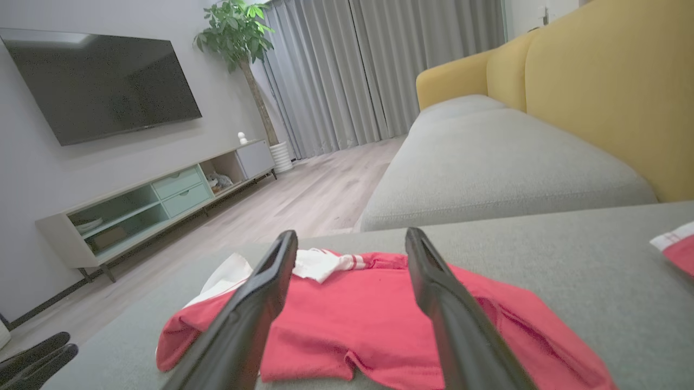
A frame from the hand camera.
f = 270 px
1. Along the viewing direction, how far away is the spot at pixel (642,185) (mm)?
438
2. Judging from the image, how far is the spot at pixel (352,355) from the spot at pixel (75,163) (mm)?
2455
3. Estimate how far from the lens the spot at pixel (75,163) is. Use mm.
1745
4. whats closer to the camera the spot at pixel (331,212) or the spot at pixel (189,363)
spot at pixel (189,363)
